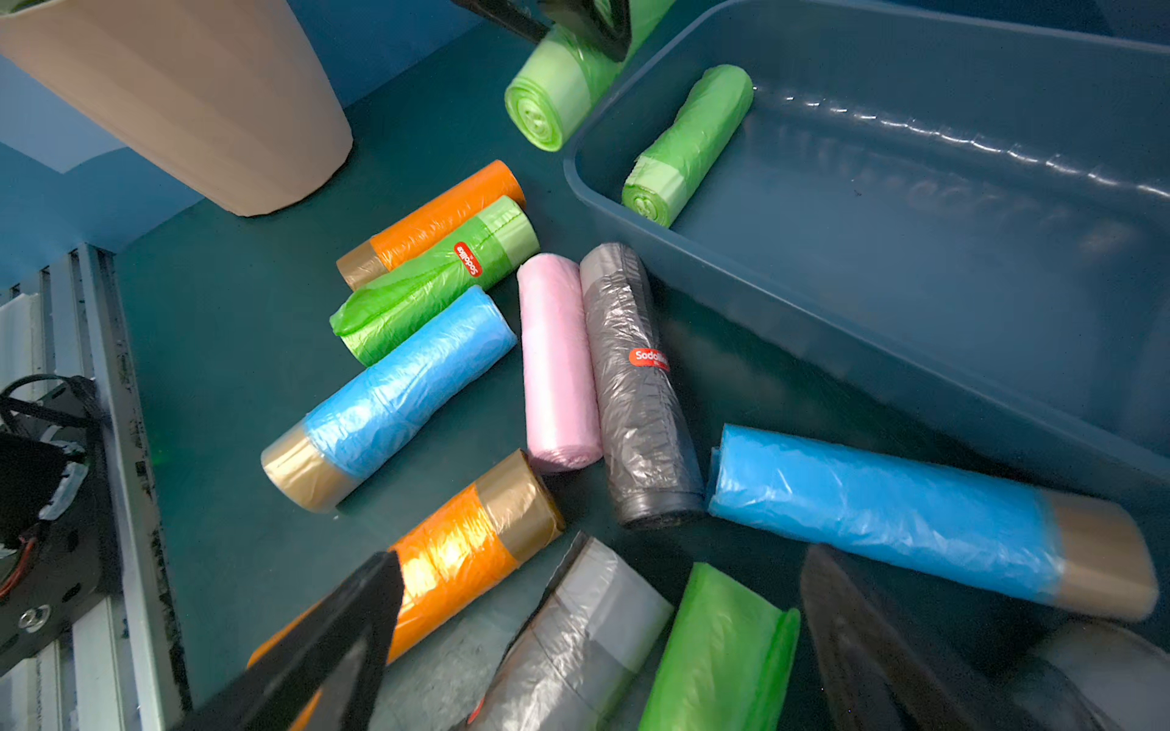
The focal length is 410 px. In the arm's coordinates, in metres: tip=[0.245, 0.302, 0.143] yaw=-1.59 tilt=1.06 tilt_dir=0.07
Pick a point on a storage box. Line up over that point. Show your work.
Storage box: at (855, 373)
Going straight down, the gripper lands at: (631, 613)
Offset right in the image ≈ 0.120 m
Offset up in the image ≈ 0.098 m
Image right, in the arm's axes = (cos(yaw), sin(yaw)) = (cos(-1.59), sin(-1.59)) = (-0.019, -1.000)
Image up, in the arm's axes = (-sin(yaw), cos(yaw)) = (1.000, -0.019)
Move = offset right * image right + offset up * image up = 0.120 * (-0.019, -1.000) + 0.098 * (1.000, -0.019) = (0.096, -0.122) m
Target = tip + move = (0.245, 0.302) + (0.096, -0.122) = (0.341, 0.180) m
Distance to move = sqrt(0.096^2 + (-0.122)^2) = 0.155 m
Already lined up (within 0.02 m)? 0.155 >= 0.02, so no
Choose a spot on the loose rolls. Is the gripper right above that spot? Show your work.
Loose rolls: at (406, 387)
Going straight down, the gripper lands at: (631, 613)
Offset right in the image ≈ -0.129 m
Offset up in the image ≈ 0.110 m
Image right, in the arm's axes = (cos(yaw), sin(yaw)) = (cos(-1.59), sin(-1.59)) = (-0.019, -1.000)
Image up, in the arm's axes = (-sin(yaw), cos(yaw)) = (1.000, -0.019)
Move = offset right * image right + offset up * image up = -0.129 * (-0.019, -1.000) + 0.110 * (1.000, -0.019) = (0.112, 0.127) m
Target = tip + move = (0.245, 0.302) + (0.112, 0.127) = (0.357, 0.429) m
Distance to move = sqrt(0.112^2 + 0.127^2) = 0.169 m
Lined up (within 0.02 m)? 0.169 >= 0.02, so no
